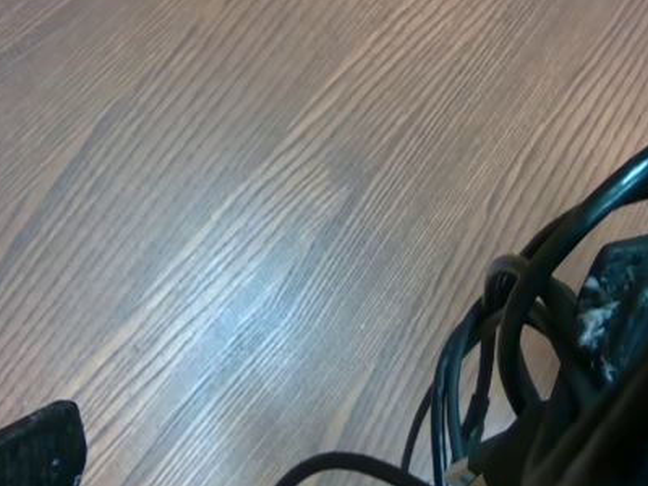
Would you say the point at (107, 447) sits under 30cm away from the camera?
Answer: No
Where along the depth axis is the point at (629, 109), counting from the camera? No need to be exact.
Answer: 45cm
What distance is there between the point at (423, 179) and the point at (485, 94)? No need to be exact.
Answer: 10cm
